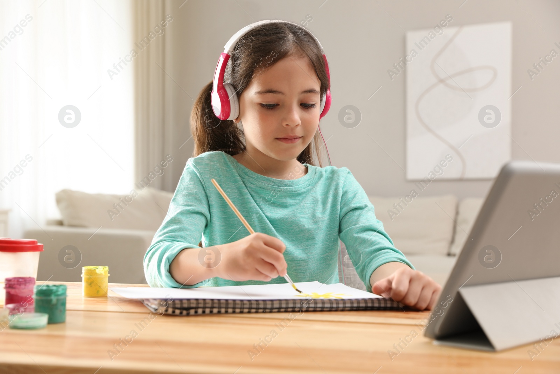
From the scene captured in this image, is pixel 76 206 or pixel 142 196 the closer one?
pixel 76 206

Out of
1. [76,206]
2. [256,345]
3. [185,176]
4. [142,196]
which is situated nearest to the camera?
[256,345]

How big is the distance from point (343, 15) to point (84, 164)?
2090 mm

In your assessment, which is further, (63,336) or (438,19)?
(438,19)

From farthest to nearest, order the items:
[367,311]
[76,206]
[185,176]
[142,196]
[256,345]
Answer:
[142,196]
[76,206]
[185,176]
[367,311]
[256,345]

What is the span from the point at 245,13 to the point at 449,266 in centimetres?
235

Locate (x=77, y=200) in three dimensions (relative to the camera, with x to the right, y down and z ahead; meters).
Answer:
(-1.03, 0.07, 2.45)

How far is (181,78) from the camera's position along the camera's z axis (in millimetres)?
3852

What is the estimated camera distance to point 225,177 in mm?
1110

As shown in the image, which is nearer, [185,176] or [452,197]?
[185,176]

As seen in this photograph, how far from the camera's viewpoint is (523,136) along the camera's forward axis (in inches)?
126

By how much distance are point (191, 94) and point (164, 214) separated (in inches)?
48.2

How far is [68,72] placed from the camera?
106 inches

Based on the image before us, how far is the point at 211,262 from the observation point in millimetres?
731

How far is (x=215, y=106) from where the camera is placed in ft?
3.51

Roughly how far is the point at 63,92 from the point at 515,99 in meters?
2.80

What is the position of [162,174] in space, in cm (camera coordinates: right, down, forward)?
(-92, -10, 378)

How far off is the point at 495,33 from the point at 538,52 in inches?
11.9

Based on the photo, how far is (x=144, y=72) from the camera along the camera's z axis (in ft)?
11.4

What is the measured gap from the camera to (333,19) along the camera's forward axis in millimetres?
3553

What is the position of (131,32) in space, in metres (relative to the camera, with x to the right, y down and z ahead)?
(-1.03, -1.07, 3.35)

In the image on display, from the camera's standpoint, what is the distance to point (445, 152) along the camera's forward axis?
3.30m

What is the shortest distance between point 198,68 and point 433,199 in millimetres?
2049
